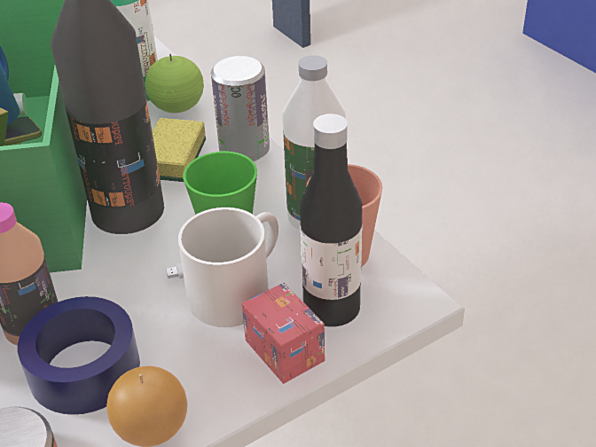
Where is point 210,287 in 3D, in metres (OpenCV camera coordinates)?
(-0.087, 0.064, 0.879)

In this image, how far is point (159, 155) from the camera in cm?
109.9

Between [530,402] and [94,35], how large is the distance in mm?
1226

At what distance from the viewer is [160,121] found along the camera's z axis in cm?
115.6

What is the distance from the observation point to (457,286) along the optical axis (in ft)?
6.580

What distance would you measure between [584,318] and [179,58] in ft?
3.767

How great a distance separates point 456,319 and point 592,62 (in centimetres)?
196.5

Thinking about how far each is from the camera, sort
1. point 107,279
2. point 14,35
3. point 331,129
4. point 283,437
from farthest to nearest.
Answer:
point 283,437 > point 14,35 > point 107,279 > point 331,129

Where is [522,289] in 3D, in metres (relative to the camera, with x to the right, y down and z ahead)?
(0.504, 0.148, 1.993)

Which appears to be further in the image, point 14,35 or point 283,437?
point 283,437

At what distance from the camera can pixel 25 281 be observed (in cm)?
84.9

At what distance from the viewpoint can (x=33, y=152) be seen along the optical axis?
0.880 meters

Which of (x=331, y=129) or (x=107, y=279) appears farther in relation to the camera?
(x=107, y=279)

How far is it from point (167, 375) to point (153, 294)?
17.9 centimetres

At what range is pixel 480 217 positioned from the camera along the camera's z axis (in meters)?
2.185

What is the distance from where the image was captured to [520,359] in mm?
1839

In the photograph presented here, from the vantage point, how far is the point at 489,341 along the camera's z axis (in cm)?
188.0
